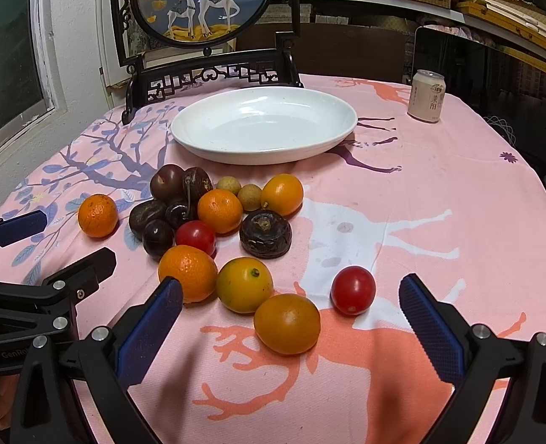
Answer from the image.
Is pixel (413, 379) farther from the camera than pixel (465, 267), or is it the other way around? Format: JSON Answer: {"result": "pixel (465, 267)"}
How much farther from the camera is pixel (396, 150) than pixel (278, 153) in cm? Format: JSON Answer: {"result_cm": 6.2}
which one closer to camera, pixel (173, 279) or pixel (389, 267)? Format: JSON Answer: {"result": "pixel (173, 279)"}
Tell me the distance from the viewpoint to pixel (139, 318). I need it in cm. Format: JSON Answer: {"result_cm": 7.9}
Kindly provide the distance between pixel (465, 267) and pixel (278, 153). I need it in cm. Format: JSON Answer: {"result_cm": 20.1}
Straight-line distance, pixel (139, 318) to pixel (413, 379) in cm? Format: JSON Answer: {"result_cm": 15.0}
